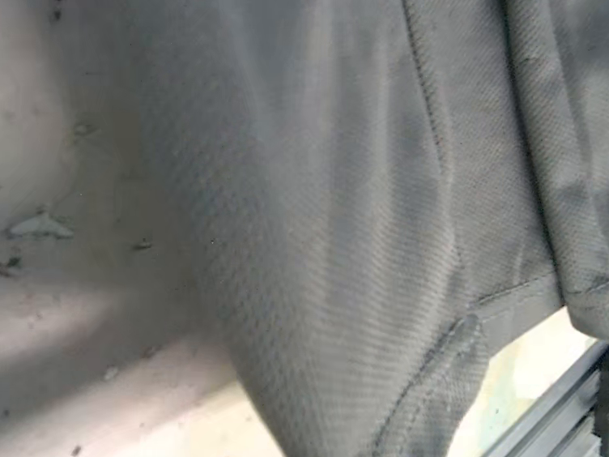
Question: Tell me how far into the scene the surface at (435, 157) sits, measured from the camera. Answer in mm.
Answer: approximately 137 mm

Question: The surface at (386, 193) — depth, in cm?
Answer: approximately 13.0 cm

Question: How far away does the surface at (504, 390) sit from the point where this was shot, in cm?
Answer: approximately 24.3 cm

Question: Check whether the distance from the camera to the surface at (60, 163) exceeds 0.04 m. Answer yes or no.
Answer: yes

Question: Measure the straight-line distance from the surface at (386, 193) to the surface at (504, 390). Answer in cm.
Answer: approximately 15.2 cm

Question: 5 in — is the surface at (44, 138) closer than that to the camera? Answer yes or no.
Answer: yes

